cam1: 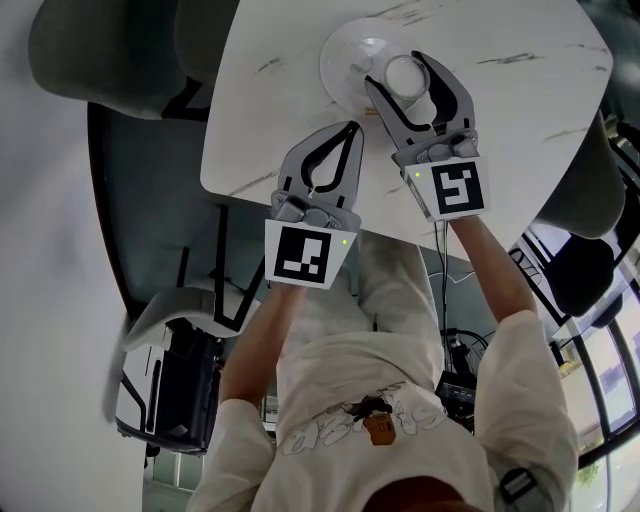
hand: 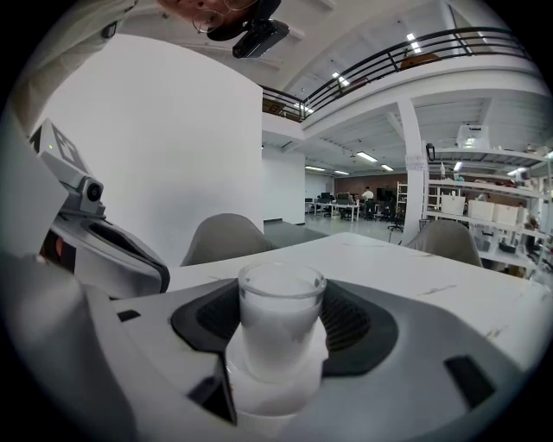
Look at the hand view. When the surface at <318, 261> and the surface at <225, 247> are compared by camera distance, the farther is the surface at <225, 247>.
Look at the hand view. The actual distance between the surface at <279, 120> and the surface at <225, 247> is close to 3.24m.
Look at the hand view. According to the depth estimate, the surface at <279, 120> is 2.65m from the camera.
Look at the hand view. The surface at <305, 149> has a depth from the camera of 4.28m.
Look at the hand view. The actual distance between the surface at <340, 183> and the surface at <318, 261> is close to 6.93m.
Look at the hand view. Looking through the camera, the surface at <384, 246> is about 0.33m away.
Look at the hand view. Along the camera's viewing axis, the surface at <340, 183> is 6.22m out.
